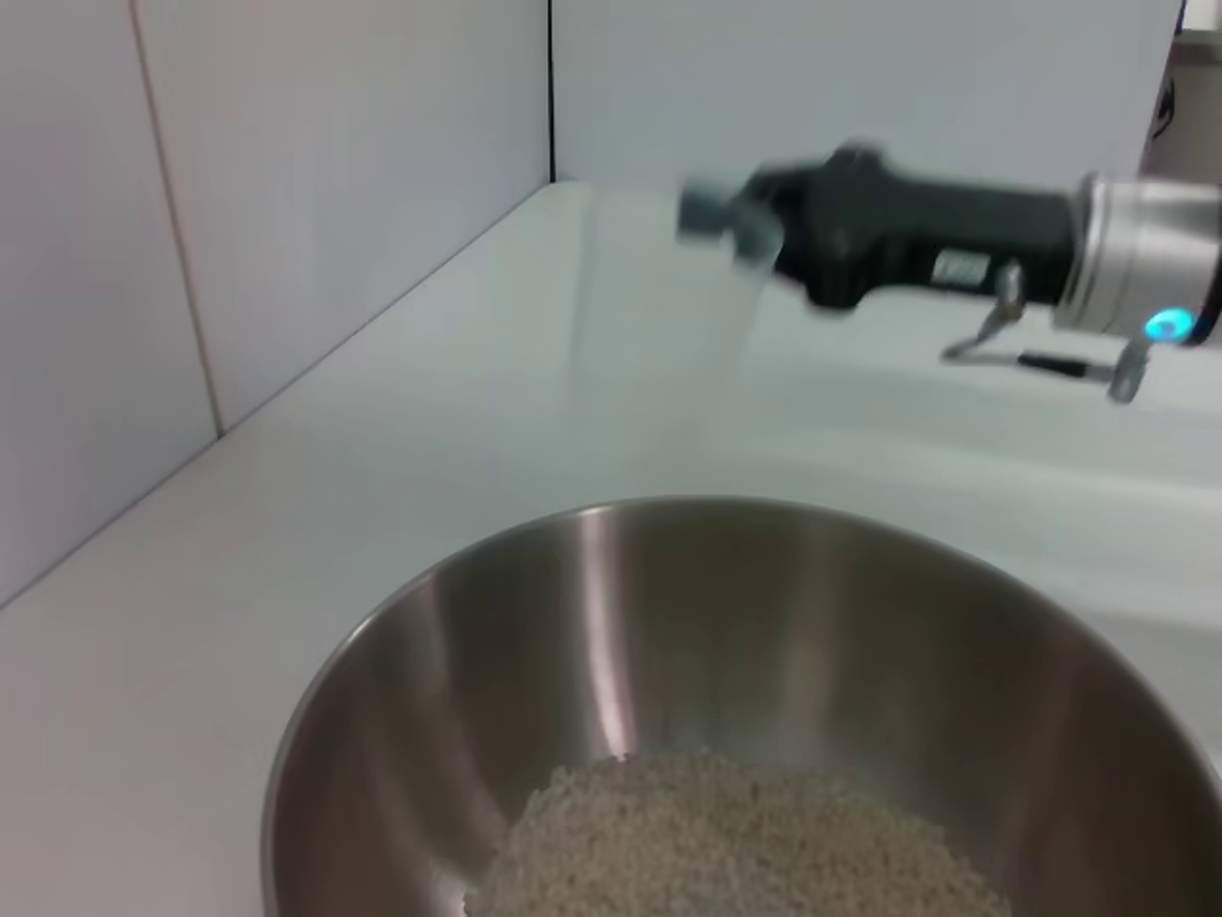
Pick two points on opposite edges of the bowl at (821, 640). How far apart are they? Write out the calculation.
Actual size ~ 22.1 cm
Opposite edges: (298, 708), (1161, 708)
Size in pixels = 1161 - 298 = 863 px
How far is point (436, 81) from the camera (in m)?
0.687
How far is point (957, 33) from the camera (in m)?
0.733
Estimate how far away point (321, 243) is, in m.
0.610
